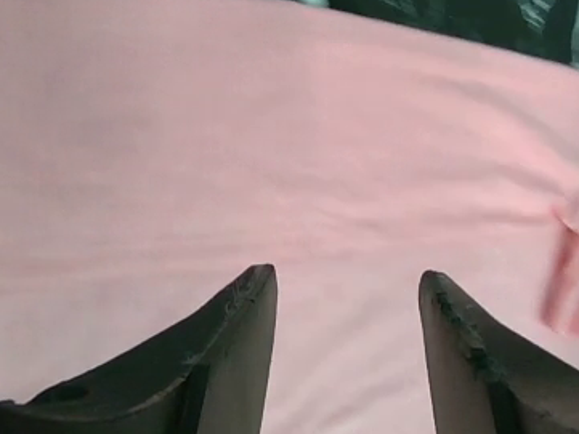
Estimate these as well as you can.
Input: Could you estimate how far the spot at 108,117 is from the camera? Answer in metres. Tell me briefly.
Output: Around 0.244 metres.
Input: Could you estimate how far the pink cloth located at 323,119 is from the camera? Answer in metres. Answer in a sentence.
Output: I'd say 0.289 metres.
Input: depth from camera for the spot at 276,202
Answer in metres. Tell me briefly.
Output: Roughly 0.285 metres from the viewpoint.
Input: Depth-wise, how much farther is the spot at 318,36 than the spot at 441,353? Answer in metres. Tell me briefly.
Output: Roughly 0.155 metres farther from the camera.
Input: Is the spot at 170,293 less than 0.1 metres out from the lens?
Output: no
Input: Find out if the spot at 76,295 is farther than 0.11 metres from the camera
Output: yes
